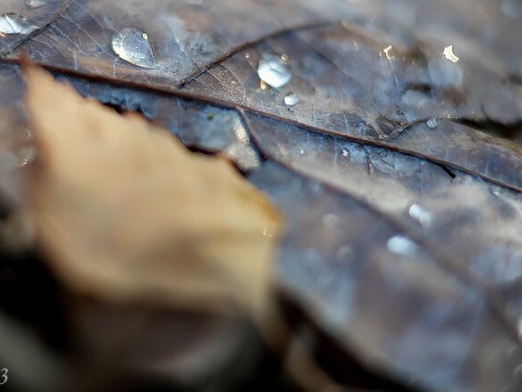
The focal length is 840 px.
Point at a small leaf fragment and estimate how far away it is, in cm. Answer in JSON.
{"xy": [142, 210], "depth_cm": 8.4}
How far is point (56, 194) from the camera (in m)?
0.083
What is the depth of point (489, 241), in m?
0.096
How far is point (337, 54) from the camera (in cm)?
11.6
